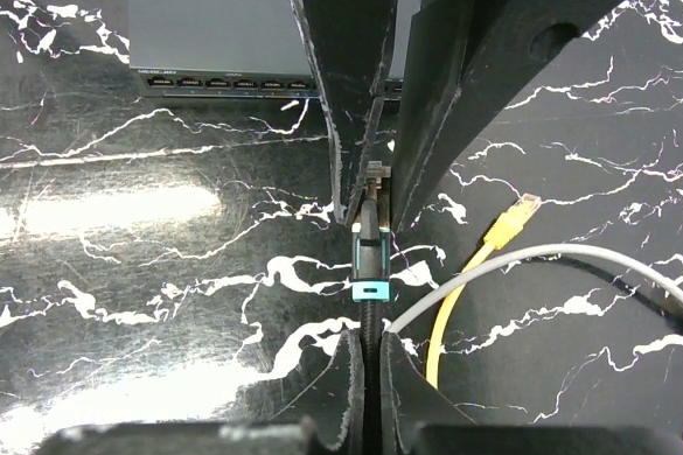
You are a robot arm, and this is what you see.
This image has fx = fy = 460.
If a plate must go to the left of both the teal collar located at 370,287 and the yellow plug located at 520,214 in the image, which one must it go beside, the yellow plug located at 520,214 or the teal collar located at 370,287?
the teal collar
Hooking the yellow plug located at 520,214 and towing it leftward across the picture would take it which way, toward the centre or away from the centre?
toward the centre
